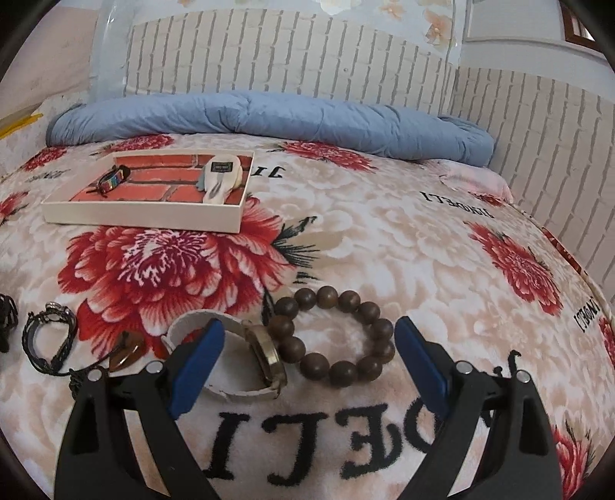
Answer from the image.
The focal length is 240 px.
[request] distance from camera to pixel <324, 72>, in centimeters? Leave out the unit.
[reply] 92.2
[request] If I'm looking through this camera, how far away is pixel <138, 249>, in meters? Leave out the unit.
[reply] 0.200
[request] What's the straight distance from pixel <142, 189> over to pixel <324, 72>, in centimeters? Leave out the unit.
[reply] 106.0
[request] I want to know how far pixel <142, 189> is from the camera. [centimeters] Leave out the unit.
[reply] 30.1
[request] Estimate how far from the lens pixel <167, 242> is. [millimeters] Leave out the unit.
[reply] 221
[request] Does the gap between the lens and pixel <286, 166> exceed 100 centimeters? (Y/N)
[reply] N
